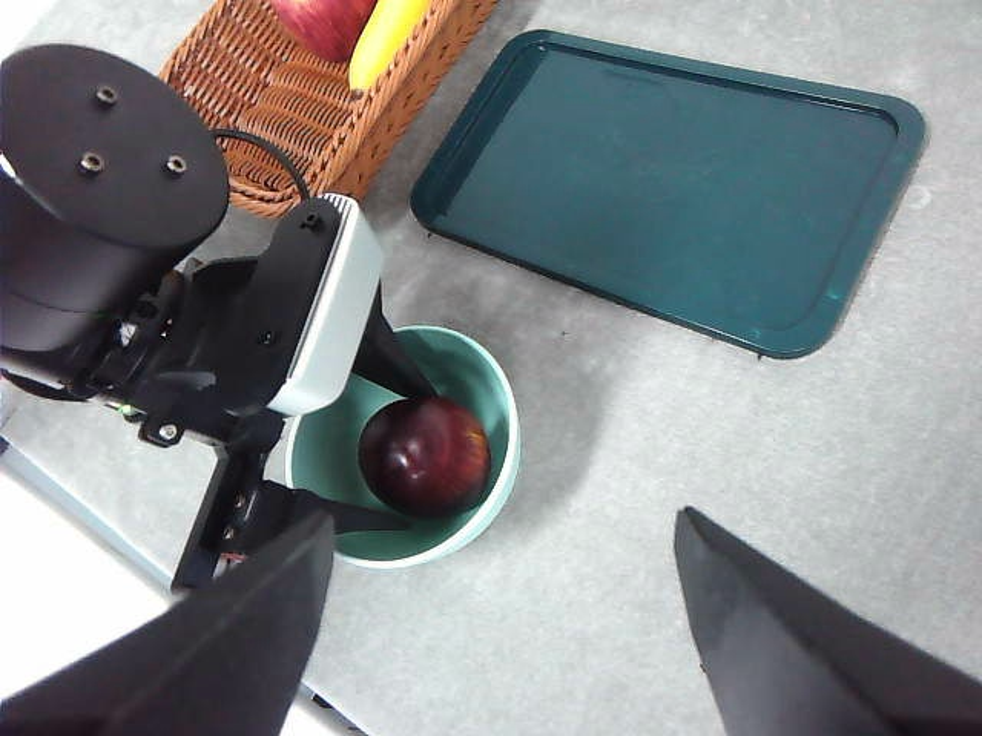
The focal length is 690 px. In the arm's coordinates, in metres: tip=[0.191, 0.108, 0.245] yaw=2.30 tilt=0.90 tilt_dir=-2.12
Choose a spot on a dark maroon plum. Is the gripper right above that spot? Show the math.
Dark maroon plum: at (424, 456)
Going straight down, the gripper lands at: (667, 652)
Error right in the picture ≈ -0.096 m
Error up in the picture ≈ 0.079 m
Picture right, in the arm's axes = (cos(yaw), sin(yaw)) = (cos(2.30), sin(2.30)) = (-0.666, 0.746)
Picture up, in the arm's axes = (-sin(yaw), cos(yaw)) = (-0.746, -0.666)
Move = error right × picture right + error up × picture up = -0.096 × (-0.666, 0.746) + 0.079 × (-0.746, -0.666) = (0.005, -0.124) m
New position = tip + move = (0.191, 0.108) + (0.005, -0.124) = (0.196, -0.016) m
Distance to move = √(0.005² + (-0.124)²) = 0.124 m
Lined up (within 0.02 m)? 0.124 ≥ 0.02, so no
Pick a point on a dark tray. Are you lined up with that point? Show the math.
Dark tray: at (714, 198)
Going straight down, the gripper lands at: (667, 652)
Error right in the picture ≈ 0.049 m
Error up in the picture ≈ 0.234 m
Picture right, in the arm's axes = (cos(yaw), sin(yaw)) = (cos(2.30), sin(2.30)) = (-0.666, 0.746)
Picture up, in the arm's axes = (-sin(yaw), cos(yaw)) = (-0.746, -0.666)
Move = error right × picture right + error up × picture up = 0.049 × (-0.666, 0.746) + 0.234 × (-0.746, -0.666) = (-0.207, -0.119) m
New position = tip + move = (0.191, 0.108) + (-0.207, -0.119) = (-0.016, -0.011) m
Distance to move = √((-0.207)² + (-0.119)²) = 0.239 m
Lined up (within 0.02 m)? 0.239 ≥ 0.02, so no
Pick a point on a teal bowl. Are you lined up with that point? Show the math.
Teal bowl: at (458, 367)
Going straight down, the gripper lands at: (667, 652)
Error right in the picture ≈ -0.095 m
Error up in the picture ≈ 0.141 m
Picture right, in the arm's axes = (cos(yaw), sin(yaw)) = (cos(2.30), sin(2.30)) = (-0.666, 0.746)
Picture up, in the arm's axes = (-sin(yaw), cos(yaw)) = (-0.746, -0.666)
Move = error right × picture right + error up × picture up = -0.095 × (-0.666, 0.746) + 0.141 × (-0.746, -0.666) = (-0.042, -0.165) m
New position = tip + move = (0.191, 0.108) + (-0.042, -0.165) = (0.149, -0.057) m
Distance to move = √((-0.042)² + (-0.165)²) = 0.170 m
Lined up (within 0.02 m)? 0.170 ≥ 0.02, so no
